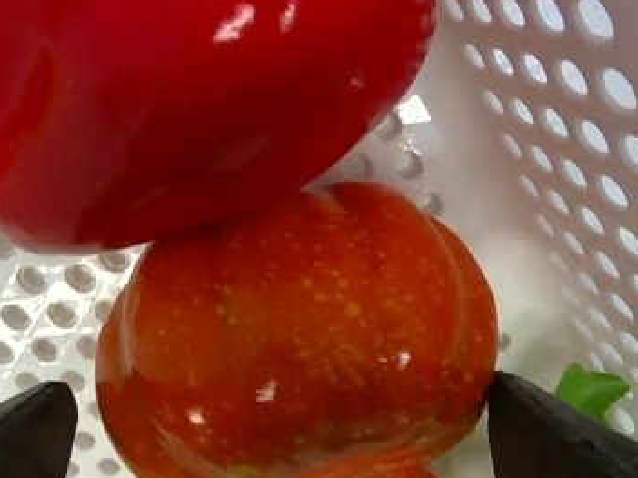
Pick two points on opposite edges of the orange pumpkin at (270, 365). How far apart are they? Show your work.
Actual span ≈ 7.8 cm
Edge pixels: (106, 422), (490, 291)
Span in pixels = √((490 - 106)² + (422 - 291)²) = 406 px
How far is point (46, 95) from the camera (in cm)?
10.3
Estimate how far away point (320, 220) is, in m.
0.128
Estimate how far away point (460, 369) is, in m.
0.130
